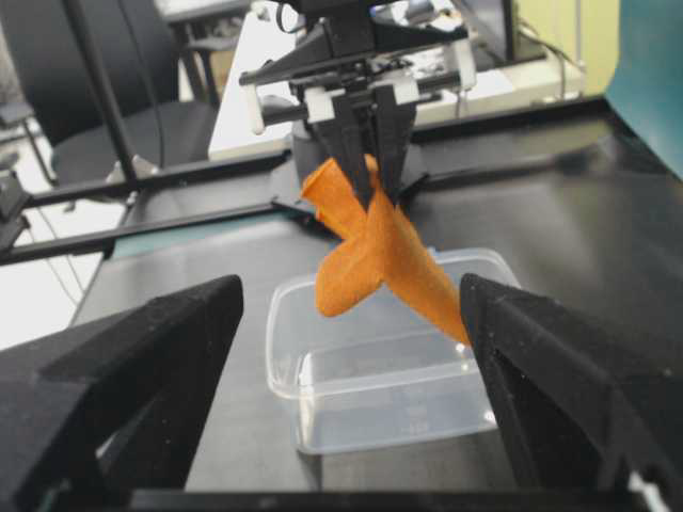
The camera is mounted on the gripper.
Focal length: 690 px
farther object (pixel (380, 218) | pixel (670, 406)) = Pixel (380, 218)
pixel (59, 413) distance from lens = 8 cm
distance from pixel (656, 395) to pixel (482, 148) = 80 cm
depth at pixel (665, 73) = 71 cm
